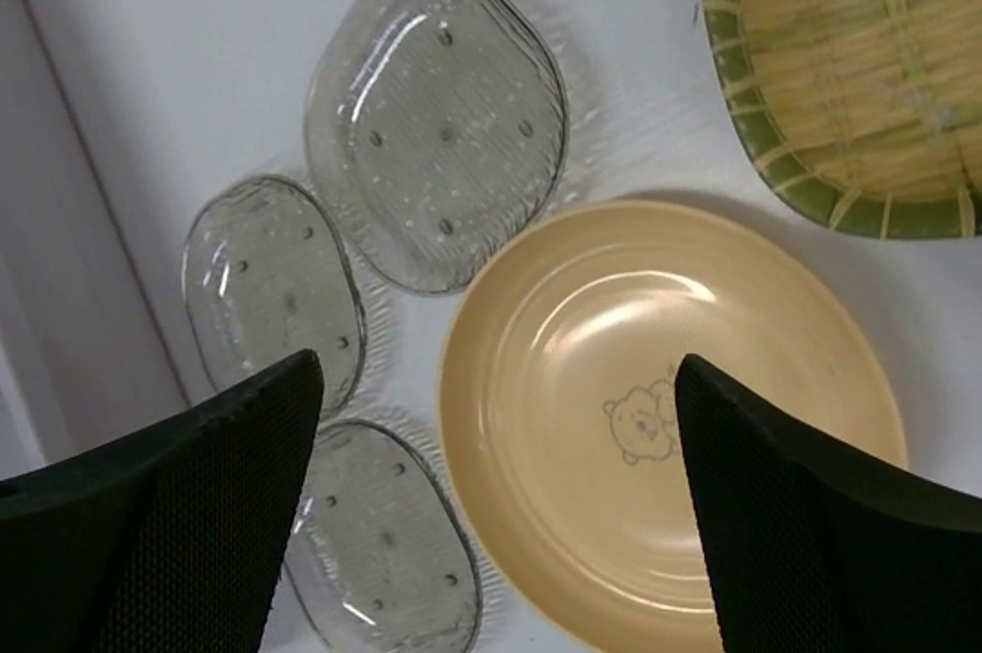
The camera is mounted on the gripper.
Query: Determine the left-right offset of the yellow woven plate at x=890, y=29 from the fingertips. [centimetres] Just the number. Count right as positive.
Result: 12.8
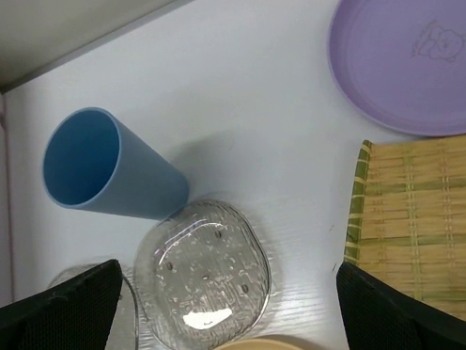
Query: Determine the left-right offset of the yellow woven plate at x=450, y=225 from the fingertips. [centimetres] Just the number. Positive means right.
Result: 17.1
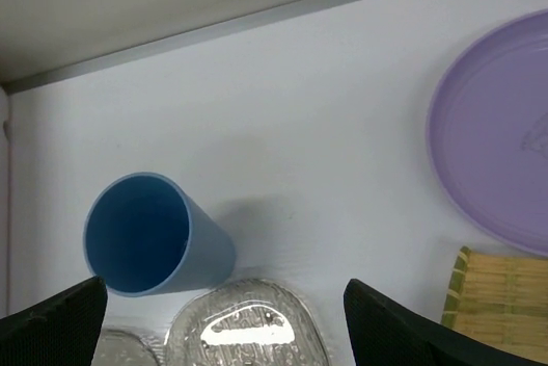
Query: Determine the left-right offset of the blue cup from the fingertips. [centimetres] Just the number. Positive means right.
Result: -7.1
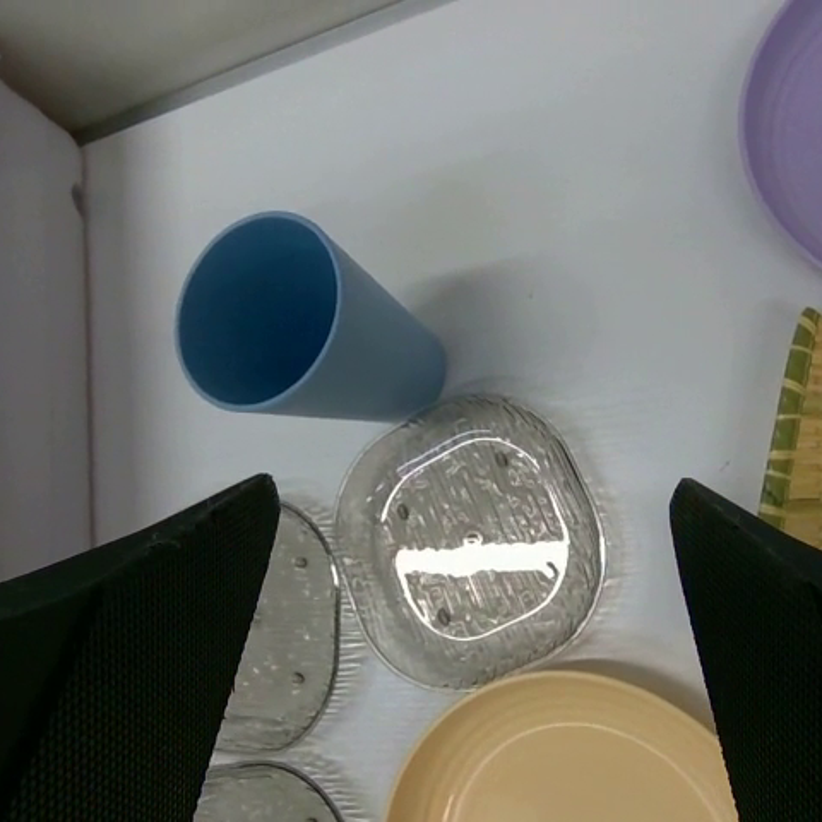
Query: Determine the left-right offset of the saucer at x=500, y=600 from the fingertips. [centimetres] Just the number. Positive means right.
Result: 0.7
